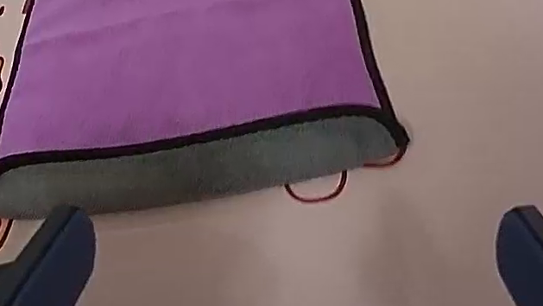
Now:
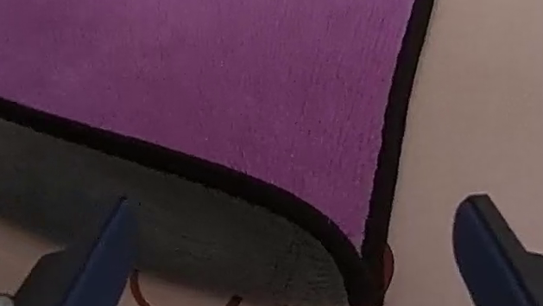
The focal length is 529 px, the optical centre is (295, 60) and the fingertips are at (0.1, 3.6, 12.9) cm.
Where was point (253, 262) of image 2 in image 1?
[346, 145]
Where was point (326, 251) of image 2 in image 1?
[377, 122]
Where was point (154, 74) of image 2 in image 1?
[245, 89]
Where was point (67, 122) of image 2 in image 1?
[213, 131]
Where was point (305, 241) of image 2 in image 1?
[366, 122]
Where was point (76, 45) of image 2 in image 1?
[188, 97]
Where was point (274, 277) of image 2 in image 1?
[358, 148]
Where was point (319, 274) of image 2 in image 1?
[378, 135]
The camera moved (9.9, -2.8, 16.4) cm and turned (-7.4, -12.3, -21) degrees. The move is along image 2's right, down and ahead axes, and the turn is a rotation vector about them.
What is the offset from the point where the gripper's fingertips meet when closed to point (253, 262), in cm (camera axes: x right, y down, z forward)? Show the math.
Match in image 1: (346, 145)
Lens distortion: significant, but it mostly cancels in the depth
Corrected for the turn = (346, 145) rotated by (7.4, 12.3, 21) degrees = (438, 113)
Parallax in x = 438 - 253 = 185 px
Pixels from centre = 438 - 295 = 143 px
Depth = (focal length · move right - pixels from centre · move ahead) / parallax = (529 · 9.9 - 143 · 16.4) / 185 = (5237.1 - 2345.2) / 185 = 2891.9 / 185 = 15.6 cm
Right of the camera ≈ -1.3 cm
Down from the camera ≈ 6.3 cm
From the fingertips = (right, down, depth) - fingertips = (-1.3, 6.3, 15.6) - (0.1, 3.6, 12.9) = (-1.4, 2.7, 2.7) cm
Between the fingers? no
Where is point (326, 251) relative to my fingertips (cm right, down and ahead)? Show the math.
Match in image 1: (377, 122)
Lens distortion: small
Corrected for the turn = (377, 122) rotated by (7.4, 12.3, 21) degrees = (478, 104)
Parallax in x = 478 - 326 = 152 px
Pixels from centre = 478 - 295 = 183 px
Depth = (focal length · move right - pixels from centre · move ahead) / parallax = (529 · 9.9 - 183 · 16.4) / 152 = (5237.1 - 3001.2) / 152 = 2235.9 / 152 = 14.7 cm
Right of the camera ≈ 0.9 cm
Down from the camera ≈ 5.6 cm
From the fingertips = (right, down, depth) - fingertips = (0.9, 5.6, 14.7) - (0.1, 3.6, 12.9) = (0.8, 2.0, 1.8) cm
Between the fingers? no
